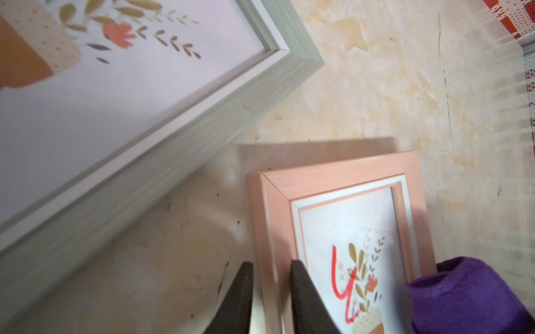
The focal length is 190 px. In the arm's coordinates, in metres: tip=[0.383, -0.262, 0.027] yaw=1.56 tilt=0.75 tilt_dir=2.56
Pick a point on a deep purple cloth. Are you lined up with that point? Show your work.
Deep purple cloth: pixel (463, 301)
Spot straight below the gripper: (269, 270)
Offset right in the image: about 0.112 m
Offset up in the image: about -0.023 m
Image right, in the arm's axes = (cos(yaw), sin(yaw)) = (cos(1.56), sin(1.56)) = (0.011, 1.000)
Image up, in the arm's axes = (-sin(yaw), cos(yaw)) = (-1.000, 0.011)
Move = offset right * image right + offset up * image up = 0.112 * (0.011, 1.000) + (-0.023) * (-1.000, 0.011) = (0.024, 0.112) m
Goal = tip + move = (0.383, -0.262) + (0.024, 0.112) = (0.407, -0.150) m
Length of the move = sqrt(0.024^2 + 0.112^2) = 0.115 m
Lined up (within 0.02 m)? 0.115 >= 0.02, so no
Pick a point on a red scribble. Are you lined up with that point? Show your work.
Red scribble: pixel (348, 292)
Spot straight below the gripper: (269, 270)
Offset right in the image: about 0.061 m
Offset up in the image: about -0.024 m
Image right, in the arm's axes = (cos(yaw), sin(yaw)) = (cos(1.56), sin(1.56)) = (0.011, 1.000)
Image up, in the arm's axes = (-sin(yaw), cos(yaw)) = (-1.000, 0.011)
Move = offset right * image right + offset up * image up = 0.061 * (0.011, 1.000) + (-0.024) * (-1.000, 0.011) = (0.025, 0.061) m
Goal = tip + move = (0.383, -0.262) + (0.025, 0.061) = (0.408, -0.201) m
Length of the move = sqrt(0.025^2 + 0.061^2) = 0.066 m
Lined up (within 0.02 m)? 0.066 >= 0.02, so no
